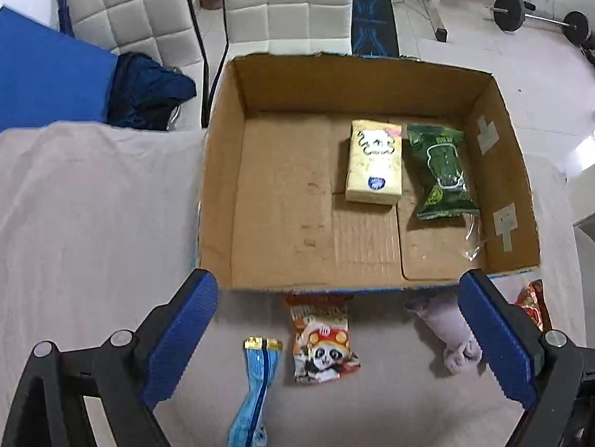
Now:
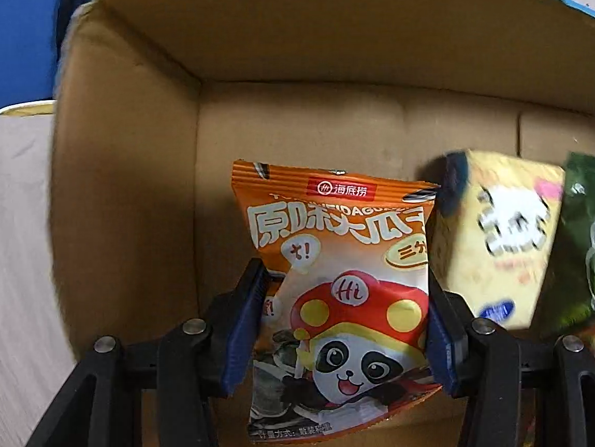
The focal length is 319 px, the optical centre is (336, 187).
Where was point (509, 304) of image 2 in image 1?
[383, 179]
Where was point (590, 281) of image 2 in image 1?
[434, 174]
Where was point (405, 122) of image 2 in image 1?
[332, 125]
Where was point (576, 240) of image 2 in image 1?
[421, 158]
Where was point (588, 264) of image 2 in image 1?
[429, 166]
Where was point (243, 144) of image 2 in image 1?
[264, 134]
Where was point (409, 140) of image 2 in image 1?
[334, 132]
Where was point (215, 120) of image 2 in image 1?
[252, 126]
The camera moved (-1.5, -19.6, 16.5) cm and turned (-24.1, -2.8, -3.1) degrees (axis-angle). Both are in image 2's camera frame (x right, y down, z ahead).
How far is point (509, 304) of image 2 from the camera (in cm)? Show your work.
Match in image 1: (383, 179)
Lens distortion: too large to triangulate
Estimated depth ≈ 13.0 cm
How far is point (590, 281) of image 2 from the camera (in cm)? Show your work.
Match in image 1: (434, 174)
Lens distortion: too large to triangulate
Estimated depth ≈ 13.4 cm
